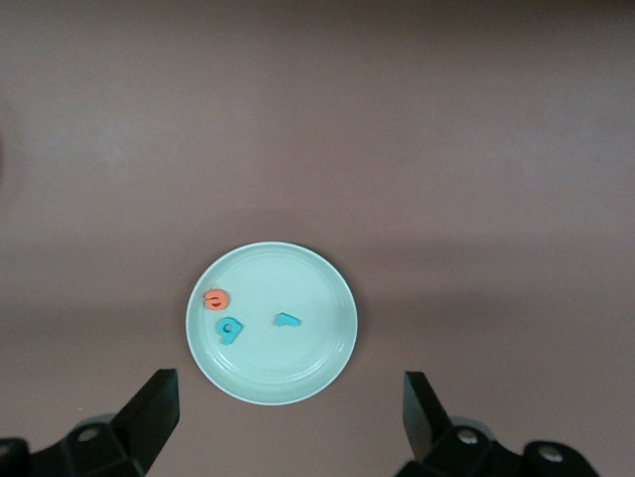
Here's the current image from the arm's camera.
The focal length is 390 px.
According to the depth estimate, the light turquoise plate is 46.9 centimeters from the camera.
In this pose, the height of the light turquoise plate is 2.0 centimeters.
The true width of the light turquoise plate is 19.7 centimeters.
